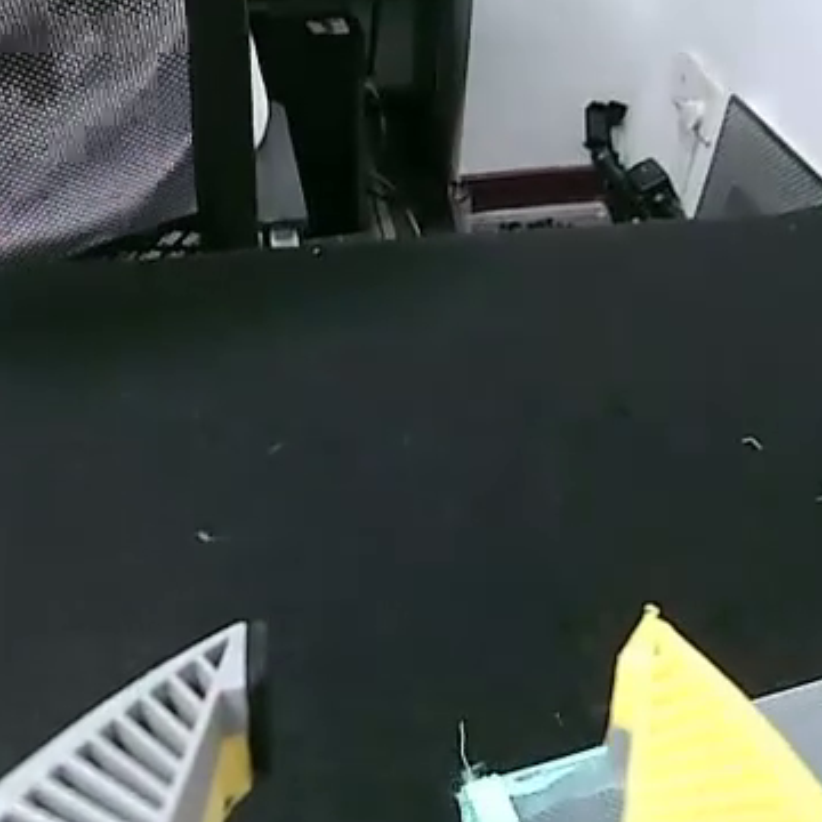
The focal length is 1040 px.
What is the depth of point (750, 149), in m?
1.380
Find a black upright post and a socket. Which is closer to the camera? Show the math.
Black upright post: at (215, 81), depth: about 60.0 cm
Socket: at (683, 99), depth: about 155.3 cm
Comparison: 60.0 < 155.3
Closer: black upright post
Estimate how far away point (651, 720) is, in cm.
11.5
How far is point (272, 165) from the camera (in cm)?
80.3
